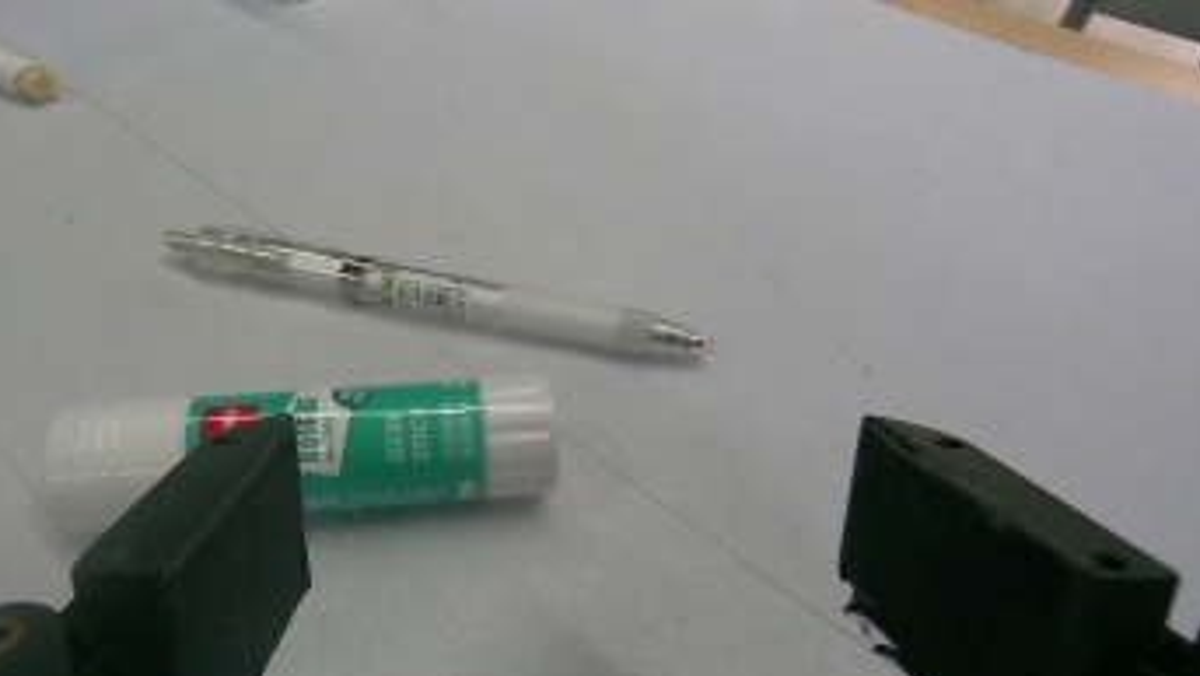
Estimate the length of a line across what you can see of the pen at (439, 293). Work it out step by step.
Actual span ≈ 15.0 cm
Endpoints: (168, 238), (710, 349)
Span in pixels = √((710 − 168)² + (349 − 238)²) = 553 px
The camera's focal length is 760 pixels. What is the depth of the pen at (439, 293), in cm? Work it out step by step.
Depth = focal length × actual span / span in pixels = 760 × 15.0 / 553 = 20.6 cm
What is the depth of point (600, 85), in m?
0.287
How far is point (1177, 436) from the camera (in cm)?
18.6
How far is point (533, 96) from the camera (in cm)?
28.0
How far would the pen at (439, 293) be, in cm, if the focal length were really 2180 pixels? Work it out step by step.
Depth = focal length × actual span / span in pixels = 2180 × 15.0 / 553 = 59.1 cm
